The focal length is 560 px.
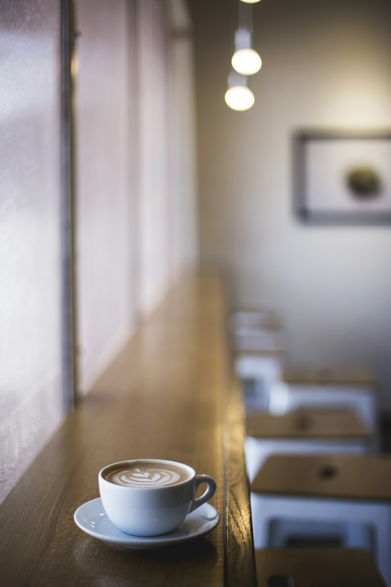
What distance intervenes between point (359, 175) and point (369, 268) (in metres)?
0.79

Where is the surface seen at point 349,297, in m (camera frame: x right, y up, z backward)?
(1.33, -0.04, -4.84)

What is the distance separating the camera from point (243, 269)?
15.8 ft

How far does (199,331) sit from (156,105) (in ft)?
5.17

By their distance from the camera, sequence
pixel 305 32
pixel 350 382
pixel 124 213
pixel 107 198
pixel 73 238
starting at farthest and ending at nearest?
pixel 305 32
pixel 350 382
pixel 124 213
pixel 107 198
pixel 73 238

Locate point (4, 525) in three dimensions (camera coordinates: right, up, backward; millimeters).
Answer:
(-242, -294, -708)

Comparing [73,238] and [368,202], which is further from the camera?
[368,202]

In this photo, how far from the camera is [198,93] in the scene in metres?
4.72

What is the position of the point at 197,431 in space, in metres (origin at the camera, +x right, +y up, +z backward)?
(0.00, -0.26, -1.06)

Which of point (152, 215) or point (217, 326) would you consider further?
point (152, 215)

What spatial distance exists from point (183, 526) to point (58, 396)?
0.54m

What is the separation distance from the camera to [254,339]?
3.74 m

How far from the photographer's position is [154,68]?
3076 mm

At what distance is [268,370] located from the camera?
131 inches

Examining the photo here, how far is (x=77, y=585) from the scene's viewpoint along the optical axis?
0.57m

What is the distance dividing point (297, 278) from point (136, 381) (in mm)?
3532

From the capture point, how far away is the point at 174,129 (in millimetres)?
4355

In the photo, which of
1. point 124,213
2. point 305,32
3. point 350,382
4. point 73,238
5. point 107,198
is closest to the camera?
point 73,238

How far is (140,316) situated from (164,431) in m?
1.44

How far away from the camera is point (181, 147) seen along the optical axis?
15.3 feet

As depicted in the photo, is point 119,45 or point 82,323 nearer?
point 82,323

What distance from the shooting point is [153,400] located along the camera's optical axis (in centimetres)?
129

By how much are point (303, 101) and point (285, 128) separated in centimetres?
26
